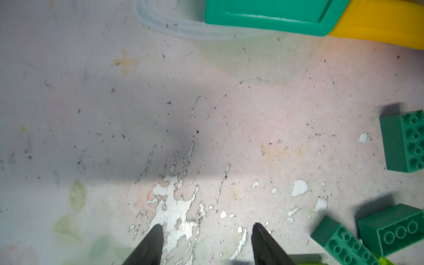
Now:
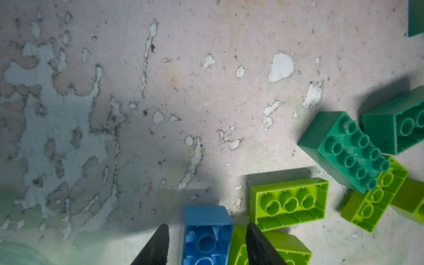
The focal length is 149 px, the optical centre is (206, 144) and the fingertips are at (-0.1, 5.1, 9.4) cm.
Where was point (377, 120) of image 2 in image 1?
[367, 228]
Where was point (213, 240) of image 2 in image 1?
out of view
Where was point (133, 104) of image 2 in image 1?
[211, 206]
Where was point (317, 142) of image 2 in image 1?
[324, 241]
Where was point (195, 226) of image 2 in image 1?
out of view
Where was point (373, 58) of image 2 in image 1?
[362, 182]
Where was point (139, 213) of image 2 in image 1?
out of view
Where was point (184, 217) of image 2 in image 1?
out of view
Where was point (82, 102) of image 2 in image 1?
[185, 204]
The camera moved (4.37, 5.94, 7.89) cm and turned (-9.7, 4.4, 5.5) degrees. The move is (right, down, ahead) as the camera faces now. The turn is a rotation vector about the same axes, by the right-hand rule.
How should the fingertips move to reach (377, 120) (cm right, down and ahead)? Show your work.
Match in image 1: (367, 228)
Lens distortion: small, but non-square pixels can throw off triangulation
Estimated depth ~ 11.7 cm
Right of the camera = (x - centre x) * depth / focal length = (377 - 206) * 11.7 / 149 = 13.4 cm
Down from the camera = (y - centre y) * depth / focal length = (120 - 144) * 11.7 / 149 = -1.9 cm
Offset = (right, down, depth) - fingertips = (13.4, -1.9, 11.7) - (-0.1, 5.1, 9.4) = (13.5, -7.0, 2.3) cm
If I closed now, would that point be between the fingertips? no
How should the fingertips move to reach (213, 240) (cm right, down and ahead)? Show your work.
Match in image 1: out of view, so can't triangulate
Estimated depth ~ 9.7 cm
Right of the camera ~ 0.4 cm
Down from the camera ~ 5.8 cm
Offset = (right, down, depth) - fingertips = (0.4, 5.8, 9.7) - (-0.1, 5.1, 9.4) = (0.5, 0.7, 0.3) cm
If I closed now, would that point be between the fingertips? yes
